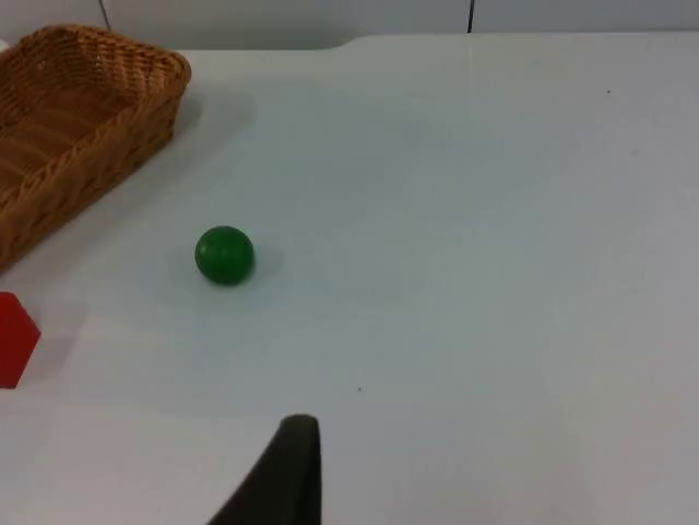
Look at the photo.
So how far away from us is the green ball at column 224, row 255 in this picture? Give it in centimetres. 49.0 cm
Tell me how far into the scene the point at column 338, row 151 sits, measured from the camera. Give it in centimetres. 61.3 cm
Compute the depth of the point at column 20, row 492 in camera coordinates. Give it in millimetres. 417 mm
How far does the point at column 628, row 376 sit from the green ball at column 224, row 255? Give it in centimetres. 29.4 cm
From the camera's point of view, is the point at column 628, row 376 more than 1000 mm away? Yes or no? No
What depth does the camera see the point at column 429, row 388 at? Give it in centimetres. 45.1 cm
